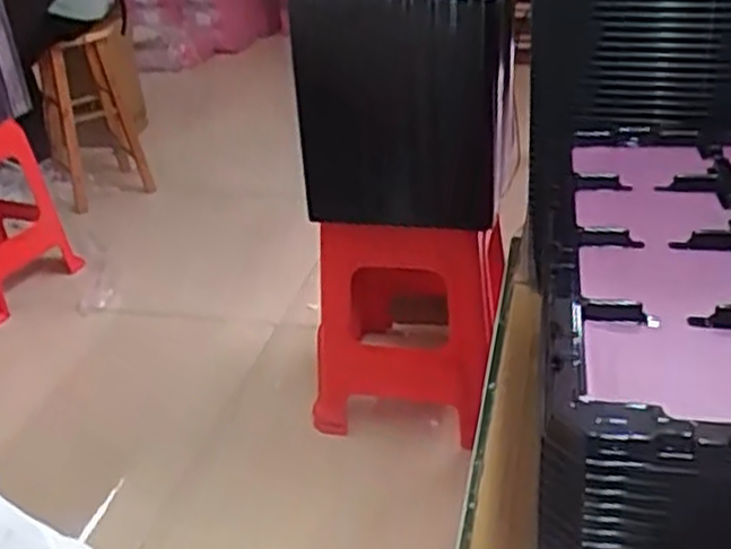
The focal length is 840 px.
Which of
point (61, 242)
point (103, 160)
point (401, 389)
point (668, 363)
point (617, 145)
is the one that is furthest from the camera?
point (103, 160)

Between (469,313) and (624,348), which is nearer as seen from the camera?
(624,348)

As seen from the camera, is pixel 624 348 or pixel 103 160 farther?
pixel 103 160

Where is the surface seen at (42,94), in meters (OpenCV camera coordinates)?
(-0.950, -0.530, 2.489)

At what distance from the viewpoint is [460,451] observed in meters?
1.72

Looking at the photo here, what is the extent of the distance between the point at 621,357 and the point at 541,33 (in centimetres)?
54.7

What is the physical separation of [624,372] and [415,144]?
1149mm

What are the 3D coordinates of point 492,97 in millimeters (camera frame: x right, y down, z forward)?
(217, -303, 1438)

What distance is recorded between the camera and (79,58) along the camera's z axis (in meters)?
2.52

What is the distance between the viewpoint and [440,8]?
1.29 metres

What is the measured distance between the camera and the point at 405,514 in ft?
6.25

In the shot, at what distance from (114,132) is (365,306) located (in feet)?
3.90

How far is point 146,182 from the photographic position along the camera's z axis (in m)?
2.68

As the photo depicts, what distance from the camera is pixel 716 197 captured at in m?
0.53

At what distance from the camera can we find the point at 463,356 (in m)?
1.76

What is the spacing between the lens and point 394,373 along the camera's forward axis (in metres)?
1.56

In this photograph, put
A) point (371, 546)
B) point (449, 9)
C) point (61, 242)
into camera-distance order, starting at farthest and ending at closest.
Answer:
1. point (61, 242)
2. point (371, 546)
3. point (449, 9)

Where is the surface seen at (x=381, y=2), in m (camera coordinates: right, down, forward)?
(0.026, -0.438, 1.351)

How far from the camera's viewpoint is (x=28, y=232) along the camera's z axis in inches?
90.17

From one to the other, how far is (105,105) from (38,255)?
0.54 meters

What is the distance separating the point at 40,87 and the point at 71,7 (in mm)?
326

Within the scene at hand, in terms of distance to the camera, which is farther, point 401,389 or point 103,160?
point 103,160

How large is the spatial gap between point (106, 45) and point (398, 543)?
5.349 ft
